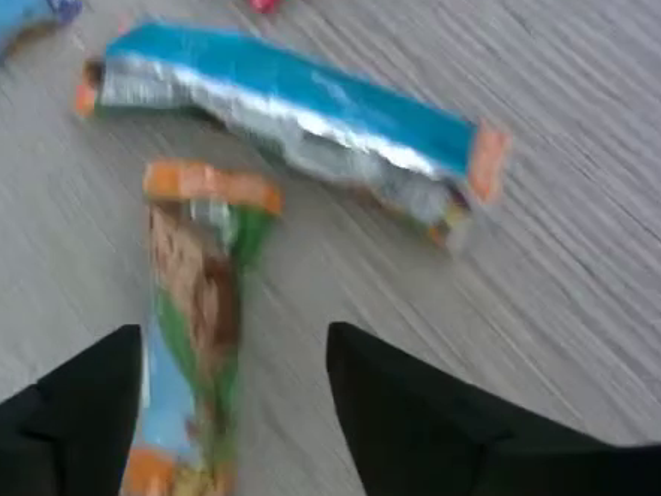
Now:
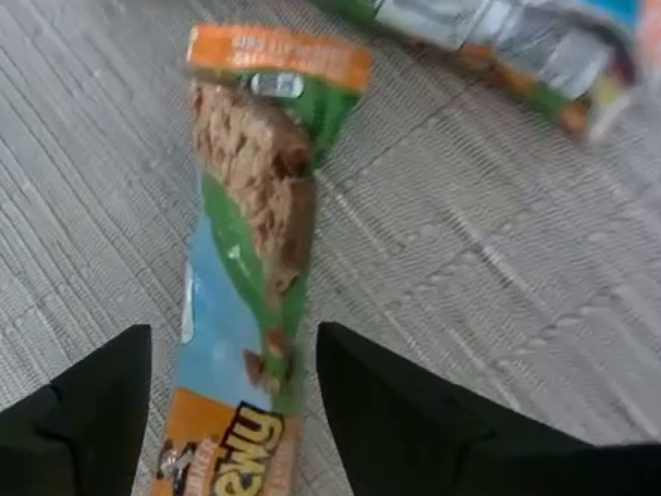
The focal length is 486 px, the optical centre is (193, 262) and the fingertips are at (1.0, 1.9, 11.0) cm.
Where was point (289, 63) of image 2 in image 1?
[221, 191]
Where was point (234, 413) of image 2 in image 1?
[178, 467]
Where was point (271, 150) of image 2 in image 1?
[201, 260]
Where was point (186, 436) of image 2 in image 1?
[139, 488]
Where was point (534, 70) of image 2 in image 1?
[401, 204]
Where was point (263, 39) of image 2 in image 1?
[201, 173]
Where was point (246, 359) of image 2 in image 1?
[185, 424]
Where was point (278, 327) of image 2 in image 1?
[211, 397]
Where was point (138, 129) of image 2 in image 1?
[110, 239]
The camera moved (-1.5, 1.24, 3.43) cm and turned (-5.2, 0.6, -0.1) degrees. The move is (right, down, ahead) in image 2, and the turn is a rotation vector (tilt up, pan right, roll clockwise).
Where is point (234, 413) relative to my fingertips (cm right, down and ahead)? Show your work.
In image 1: (178, 467)
Lens distortion: small
Corrected for the turn = (178, 467) rotated by (5.2, -0.6, 0.1) degrees = (173, 417)
Disparity in x = 173 − 234 = -61 px
Pixels from centre = 173 − 193 = -20 px
Depth = (focal length × move right − pixels from centre × move ahead) / disparity = (486 × (-1.5) − (-20) × 3.43) / (-61) = (-729 − (-68.6)) / (-61) = -660.4 / (-61) = 10.8 cm
Right of the camera = (x − centre x) × depth / focal length = (234 − 193) × 10.8 / 486 = 0.9 cm
Down from the camera = (y − centre y) × depth / focal length = (413 − 262) × 10.8 / 486 = 3.4 cm
From the fingertips = (right, down, depth) − fingertips = (0.9, 3.4, 10.8) − (1.0, 1.9, 11.0) = (-0.1, 1.5, -0.2) cm
Between the fingers? maybe
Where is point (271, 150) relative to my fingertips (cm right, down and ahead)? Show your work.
In image 1: (201, 260)
Lens distortion: small
Corrected for the turn = (201, 260) rotated by (5.2, -0.6, 0.1) degrees = (196, 216)
Disparity in x = 196 − 271 = -75 px
Pixels from centre = 196 − 193 = 3 px
Depth = (focal length × move right − pixels from centre × move ahead) / disparity = (486 × (-1.5) − 3 × 3.43) / (-75) = (-729 − 10.29) / (-75) = -739.29 / (-75) = 9.9 cm
Right of the camera = (x − centre x) × depth / focal length = (271 − 193) × 9.9 / 486 = 1.6 cm
Down from the camera = (y − centre y) × depth / focal length = (150 − 262) × 9.9 / 486 = -2.3 cm
From the fingertips = (right, down, depth) − fingertips = (1.6, -2.3, 9.9) − (1.0, 1.9, 11.0) = (0.6, -4.2, -1.1) cm
Between the fingers? no
